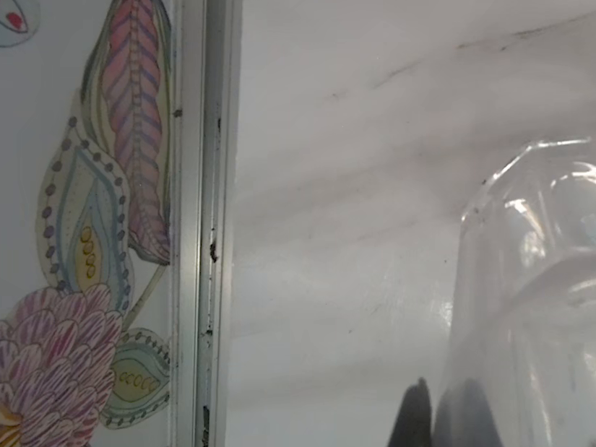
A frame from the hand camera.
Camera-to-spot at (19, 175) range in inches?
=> 7.5
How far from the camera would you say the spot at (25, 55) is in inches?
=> 7.0
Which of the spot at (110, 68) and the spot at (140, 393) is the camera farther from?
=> spot at (140, 393)
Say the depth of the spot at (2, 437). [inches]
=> 8.7
